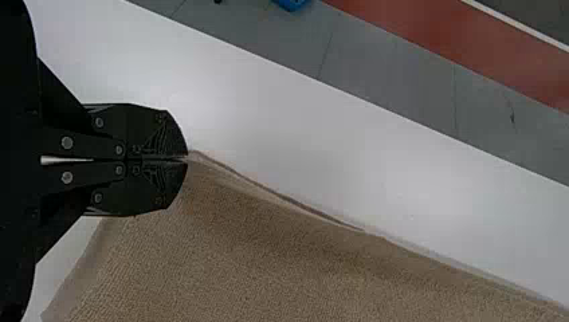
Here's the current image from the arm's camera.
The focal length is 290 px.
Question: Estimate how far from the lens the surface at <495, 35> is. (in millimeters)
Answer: roughly 2211 millimeters

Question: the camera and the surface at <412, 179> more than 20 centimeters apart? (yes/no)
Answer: yes

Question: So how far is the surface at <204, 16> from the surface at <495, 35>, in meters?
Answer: roughly 2.170 meters

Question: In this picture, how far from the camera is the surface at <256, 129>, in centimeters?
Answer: roughly 31.3 centimeters

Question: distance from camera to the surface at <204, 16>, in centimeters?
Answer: roughly 150.4 centimeters

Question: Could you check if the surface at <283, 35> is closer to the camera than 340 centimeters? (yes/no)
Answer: yes

